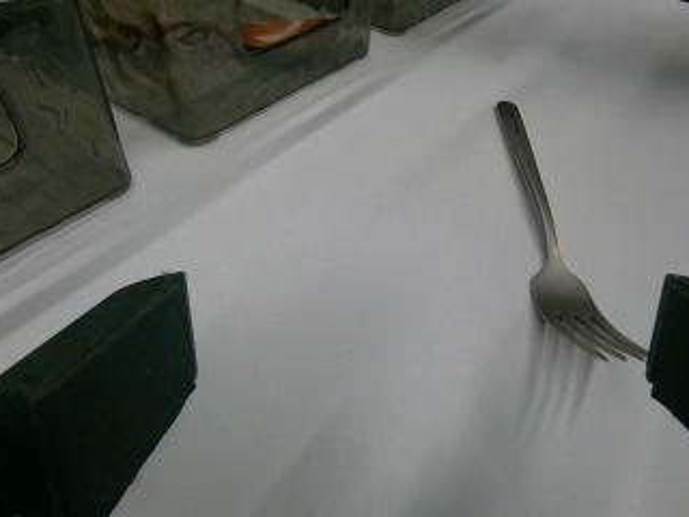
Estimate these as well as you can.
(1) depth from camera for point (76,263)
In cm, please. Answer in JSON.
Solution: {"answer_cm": 17.4}
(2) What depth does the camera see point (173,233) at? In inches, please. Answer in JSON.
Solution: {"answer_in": 7.4}
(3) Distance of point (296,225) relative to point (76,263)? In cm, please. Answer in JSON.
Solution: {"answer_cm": 8.0}
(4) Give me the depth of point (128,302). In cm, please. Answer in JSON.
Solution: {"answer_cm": 7.4}
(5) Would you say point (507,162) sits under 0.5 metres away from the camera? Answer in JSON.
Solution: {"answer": true}
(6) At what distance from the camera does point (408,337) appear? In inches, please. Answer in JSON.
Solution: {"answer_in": 6.3}
